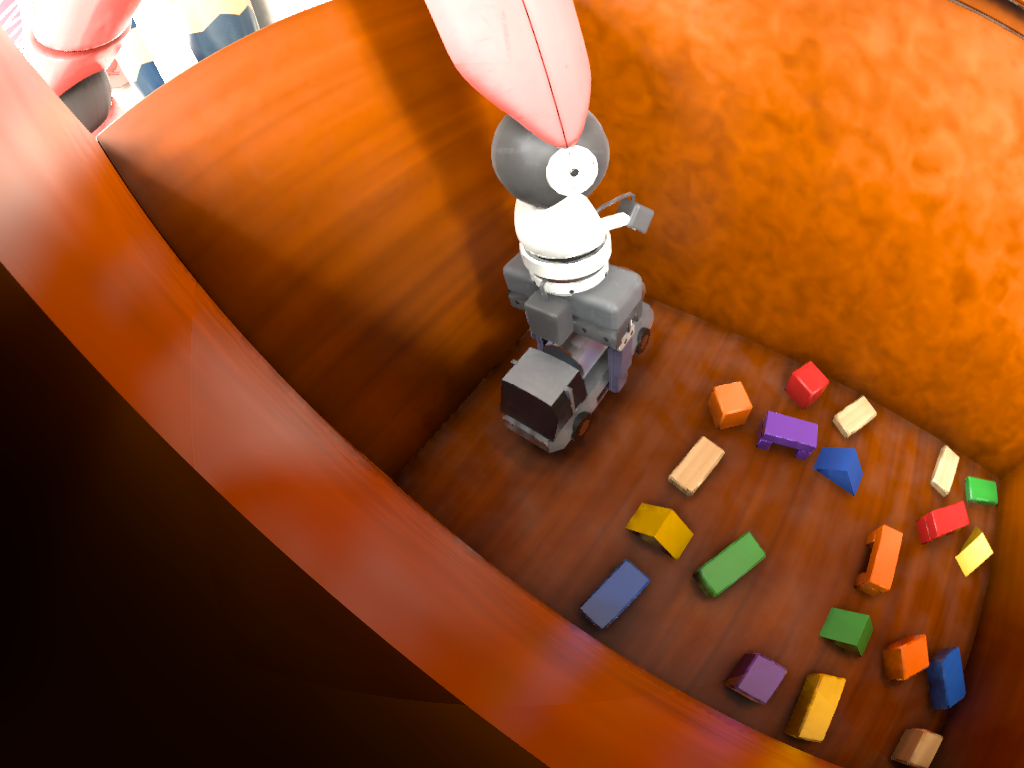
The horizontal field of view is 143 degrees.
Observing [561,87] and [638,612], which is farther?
[638,612]

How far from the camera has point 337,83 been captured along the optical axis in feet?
0.69

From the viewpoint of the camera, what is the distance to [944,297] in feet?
0.72

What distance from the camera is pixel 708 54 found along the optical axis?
23.6cm

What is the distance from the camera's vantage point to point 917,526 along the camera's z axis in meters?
0.26

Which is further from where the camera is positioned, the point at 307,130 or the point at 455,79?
the point at 455,79

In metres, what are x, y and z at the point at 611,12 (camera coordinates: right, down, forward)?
(0.089, -0.332, 0.252)

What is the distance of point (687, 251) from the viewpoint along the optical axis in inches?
16.63

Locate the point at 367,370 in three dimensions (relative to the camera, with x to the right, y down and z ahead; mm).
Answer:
(-129, -12, 352)

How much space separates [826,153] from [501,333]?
1.310 ft

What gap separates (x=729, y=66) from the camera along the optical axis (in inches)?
9.17

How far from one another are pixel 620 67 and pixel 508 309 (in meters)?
0.30

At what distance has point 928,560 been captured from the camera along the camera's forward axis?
0.24 meters

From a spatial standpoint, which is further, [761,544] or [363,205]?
[761,544]

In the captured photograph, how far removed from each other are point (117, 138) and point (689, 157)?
45.1 centimetres

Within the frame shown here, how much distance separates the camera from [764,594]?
0.29 m

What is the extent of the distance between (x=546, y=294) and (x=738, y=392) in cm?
23.1

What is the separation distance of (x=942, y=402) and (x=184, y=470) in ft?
1.91

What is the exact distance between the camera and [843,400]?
1.221 feet

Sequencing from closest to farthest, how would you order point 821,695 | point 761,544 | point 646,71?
point 821,695 → point 646,71 → point 761,544

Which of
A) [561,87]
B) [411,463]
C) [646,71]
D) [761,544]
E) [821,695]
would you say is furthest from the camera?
[411,463]

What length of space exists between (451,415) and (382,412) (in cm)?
10.8

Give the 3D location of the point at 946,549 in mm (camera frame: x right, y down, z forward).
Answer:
(471, 180, 235)
